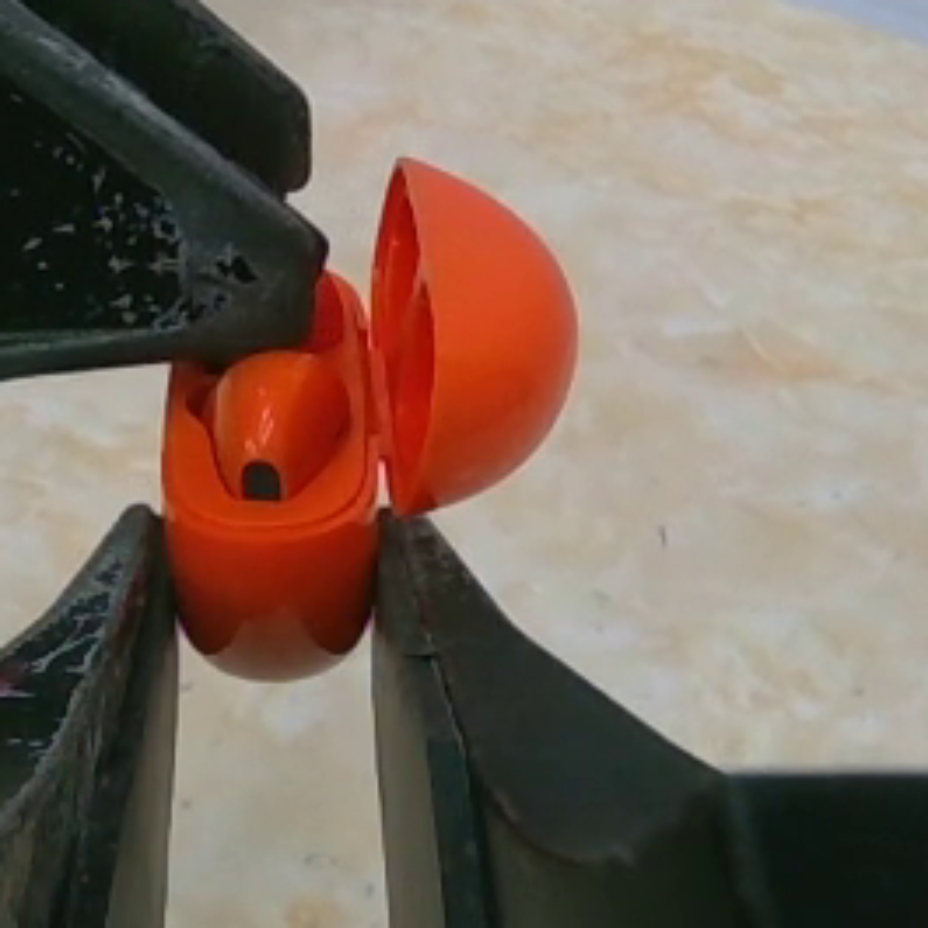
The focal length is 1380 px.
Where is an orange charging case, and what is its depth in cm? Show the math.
Position in the image: (285, 442)
Edge pixels: (175, 602), (525, 224)
Apparent size = √((525 - 175)² + (602 - 224)²) = 515 px
Real size ≈ 4.9 cm
Distance = focal length × real size / apparent size = 1380 × 4.9 / 515 = 13.1 cm
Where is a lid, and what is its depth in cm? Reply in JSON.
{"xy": [474, 313], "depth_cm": 12.2}
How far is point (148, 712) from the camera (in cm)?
10.8
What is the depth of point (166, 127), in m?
0.12
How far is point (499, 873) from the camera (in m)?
0.07
